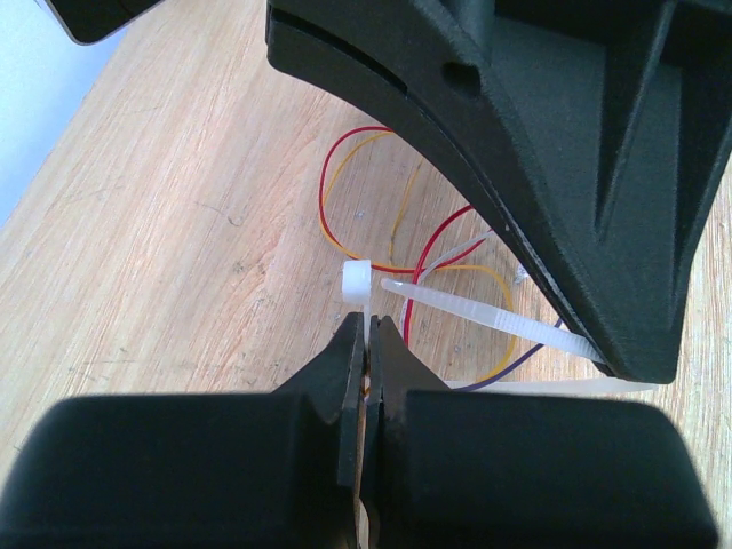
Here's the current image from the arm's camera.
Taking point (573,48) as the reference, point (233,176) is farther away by 10.2 inches.
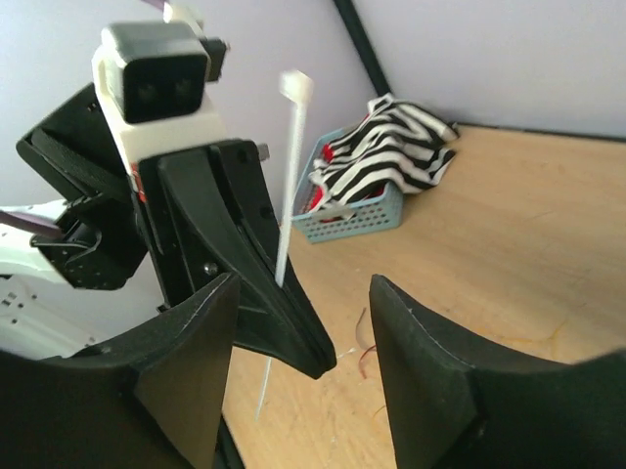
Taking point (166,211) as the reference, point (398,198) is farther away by 19.8 inches.
